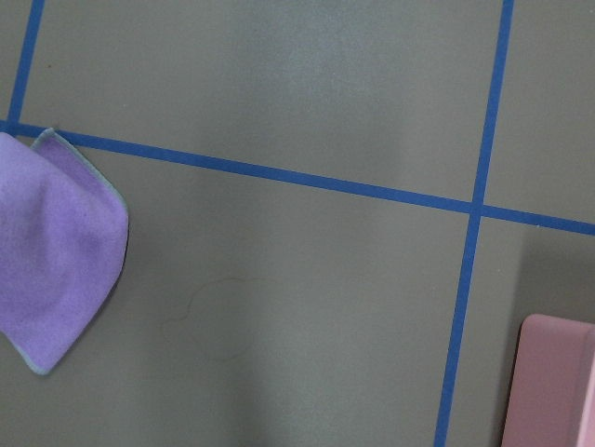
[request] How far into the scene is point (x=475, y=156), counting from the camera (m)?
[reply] roughly 0.374 meters
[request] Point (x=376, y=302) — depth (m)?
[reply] roughly 0.367 meters
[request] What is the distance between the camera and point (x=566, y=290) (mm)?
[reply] roughly 374 millimeters
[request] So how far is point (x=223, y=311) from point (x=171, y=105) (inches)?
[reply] roughly 7.0 inches
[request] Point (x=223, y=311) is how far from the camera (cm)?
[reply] roughly 36.1 centimeters
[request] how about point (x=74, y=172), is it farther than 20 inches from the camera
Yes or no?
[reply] no
